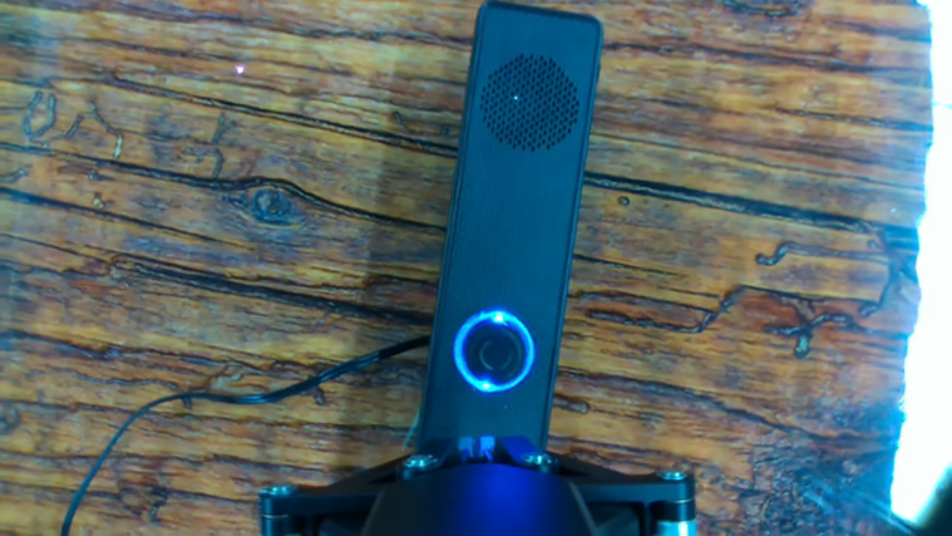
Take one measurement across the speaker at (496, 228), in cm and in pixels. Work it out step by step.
True span ~ 5.7 cm
Edge pixels: (449, 222), (573, 239)
Span in pixels = sqrt((573 - 449)**2 + (239 - 222)**2) = 125 px
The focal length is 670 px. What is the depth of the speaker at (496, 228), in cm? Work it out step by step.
Depth = focal length * true span / span in pixels = 670 * 5.7 / 125 = 30.6 cm
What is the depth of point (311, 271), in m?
0.37
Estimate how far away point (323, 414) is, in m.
0.36
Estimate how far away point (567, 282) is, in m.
0.31
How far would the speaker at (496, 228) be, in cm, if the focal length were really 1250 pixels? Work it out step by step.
Depth = focal length * true span / span in pixels = 1250 * 5.7 / 125 = 57.0 cm
